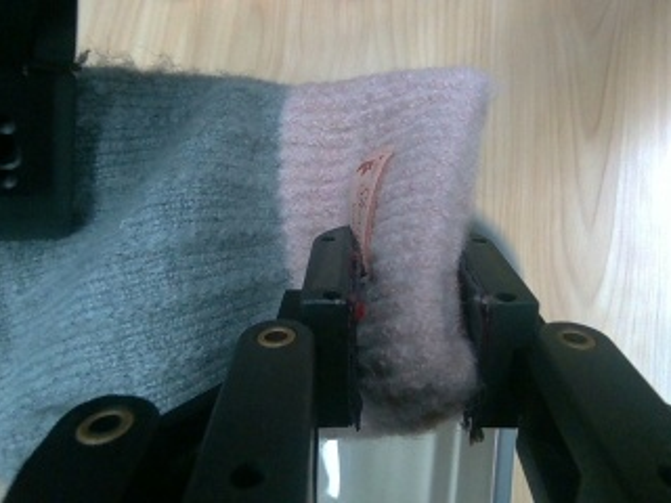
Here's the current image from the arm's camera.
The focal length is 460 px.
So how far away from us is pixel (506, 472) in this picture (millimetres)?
213 mm.
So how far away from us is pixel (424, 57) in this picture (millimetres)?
277 mm.
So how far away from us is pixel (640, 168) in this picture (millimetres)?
221 mm.
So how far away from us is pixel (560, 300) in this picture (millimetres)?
222 mm.
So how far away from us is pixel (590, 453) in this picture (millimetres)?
51 mm.
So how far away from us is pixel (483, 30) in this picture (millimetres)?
267 mm.
